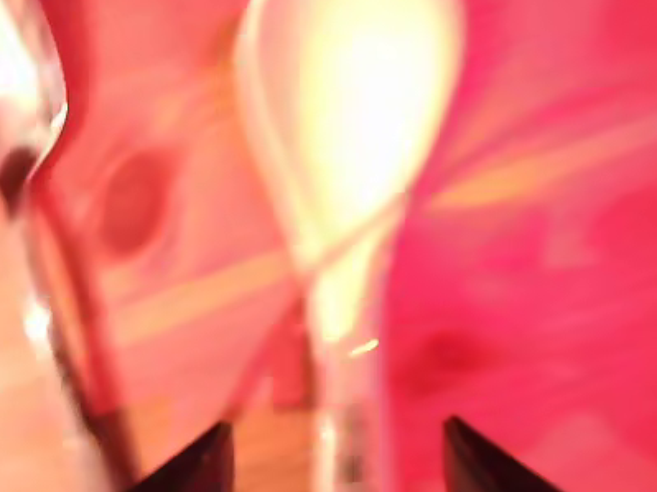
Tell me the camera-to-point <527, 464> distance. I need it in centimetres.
It's roughly 19.3 centimetres from the lens.

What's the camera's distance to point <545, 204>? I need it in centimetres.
Approximately 19.8 centimetres.

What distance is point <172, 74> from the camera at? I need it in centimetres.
Looks like 19.0 centimetres.

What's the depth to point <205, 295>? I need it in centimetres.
Somewhere near 18.8 centimetres.

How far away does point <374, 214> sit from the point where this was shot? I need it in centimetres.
Roughly 17.7 centimetres.

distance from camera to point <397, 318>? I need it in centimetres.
19.2 centimetres from the camera.

